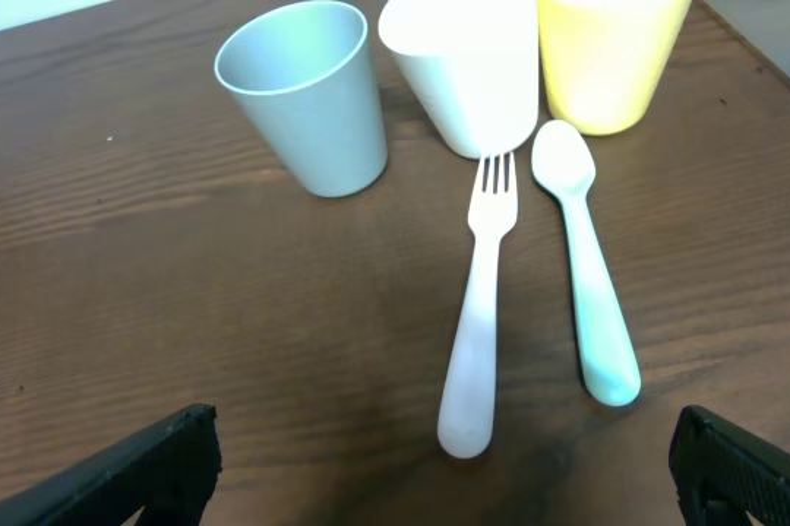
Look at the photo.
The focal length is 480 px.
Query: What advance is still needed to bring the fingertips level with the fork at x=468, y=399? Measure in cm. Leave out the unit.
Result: 7.8
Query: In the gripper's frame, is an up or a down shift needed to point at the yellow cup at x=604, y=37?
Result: up
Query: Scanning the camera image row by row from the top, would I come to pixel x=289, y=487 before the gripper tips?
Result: no
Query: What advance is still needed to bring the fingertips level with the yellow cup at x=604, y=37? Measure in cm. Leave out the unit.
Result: 17.0
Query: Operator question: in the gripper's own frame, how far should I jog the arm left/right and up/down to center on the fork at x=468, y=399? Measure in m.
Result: right by 0.013, down by 0.062
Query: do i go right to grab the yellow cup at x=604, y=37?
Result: yes
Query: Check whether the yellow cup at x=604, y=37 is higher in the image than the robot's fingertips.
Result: yes
